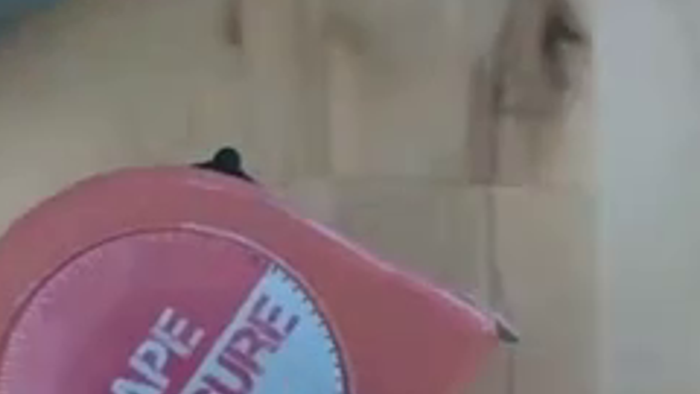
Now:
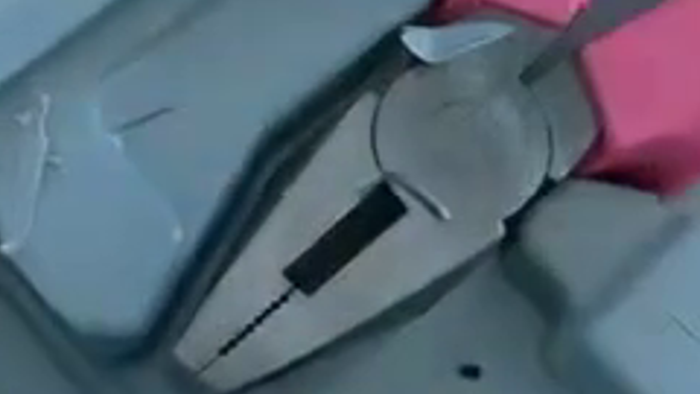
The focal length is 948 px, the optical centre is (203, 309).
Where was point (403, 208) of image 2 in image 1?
out of view
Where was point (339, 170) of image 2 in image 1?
out of view
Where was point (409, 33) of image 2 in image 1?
out of view
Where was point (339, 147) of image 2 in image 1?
out of view
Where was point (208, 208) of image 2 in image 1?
out of view
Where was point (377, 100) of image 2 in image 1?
out of view
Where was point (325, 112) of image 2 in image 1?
out of view
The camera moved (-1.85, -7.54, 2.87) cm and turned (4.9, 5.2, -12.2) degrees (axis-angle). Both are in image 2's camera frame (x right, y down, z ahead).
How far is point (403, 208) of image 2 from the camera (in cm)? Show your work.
Same point in image 1: out of view, so can't triangulate
Estimated depth ≈ 9.7 cm
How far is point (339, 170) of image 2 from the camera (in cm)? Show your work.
Same point in image 1: out of view, so can't triangulate
Estimated depth ≈ 9.7 cm
